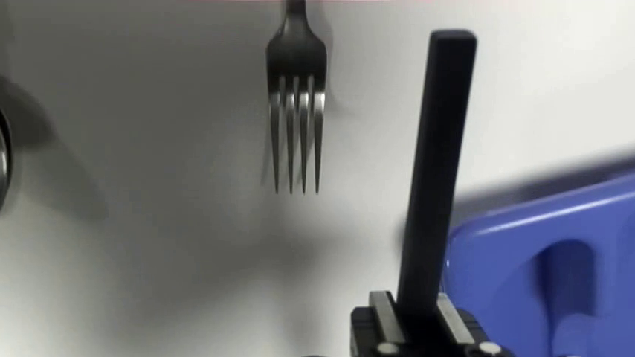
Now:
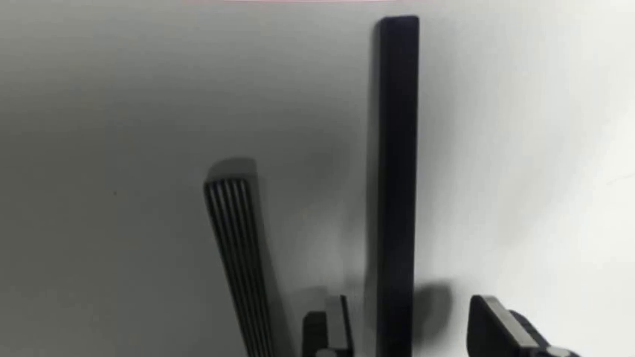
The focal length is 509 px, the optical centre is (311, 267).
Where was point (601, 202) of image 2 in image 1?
out of view
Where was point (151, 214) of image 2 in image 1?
out of view
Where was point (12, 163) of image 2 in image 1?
out of view
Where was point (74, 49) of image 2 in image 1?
out of view
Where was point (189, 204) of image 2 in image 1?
out of view
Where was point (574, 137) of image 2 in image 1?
out of view
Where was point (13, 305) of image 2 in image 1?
out of view
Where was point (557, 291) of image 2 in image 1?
out of view
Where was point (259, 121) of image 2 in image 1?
out of view
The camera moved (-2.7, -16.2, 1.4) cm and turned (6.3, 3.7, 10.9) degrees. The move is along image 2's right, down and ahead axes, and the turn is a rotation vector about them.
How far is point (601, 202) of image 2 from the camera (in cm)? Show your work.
In image 1: out of view, so can't triangulate
Estimated depth ≈ 17.4 cm
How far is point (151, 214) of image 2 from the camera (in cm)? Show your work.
In image 1: out of view, so can't triangulate
Estimated depth ≈ 15.2 cm
